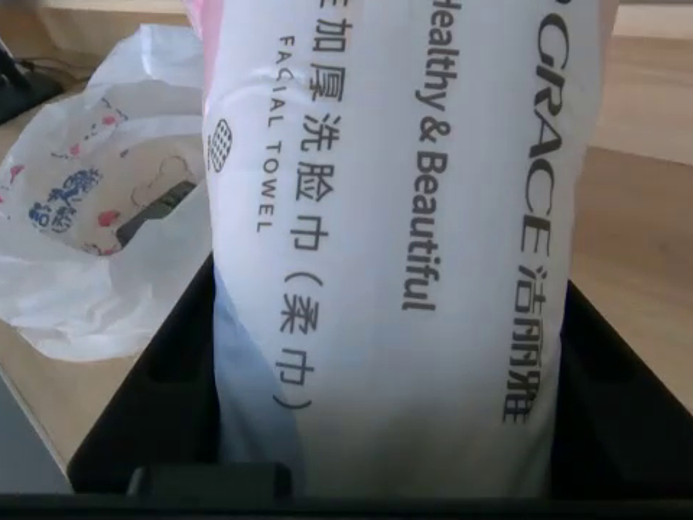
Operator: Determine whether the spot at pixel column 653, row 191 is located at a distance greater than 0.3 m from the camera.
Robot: Yep.
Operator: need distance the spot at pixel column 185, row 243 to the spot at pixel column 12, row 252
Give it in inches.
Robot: About 4.4 in.
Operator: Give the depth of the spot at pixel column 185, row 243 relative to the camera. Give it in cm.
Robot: About 36.0 cm.
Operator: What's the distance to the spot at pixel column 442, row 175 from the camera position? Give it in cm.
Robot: About 7.4 cm.
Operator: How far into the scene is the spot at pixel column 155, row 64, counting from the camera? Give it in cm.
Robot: About 43.5 cm.
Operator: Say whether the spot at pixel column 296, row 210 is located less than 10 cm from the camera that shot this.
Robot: Yep.
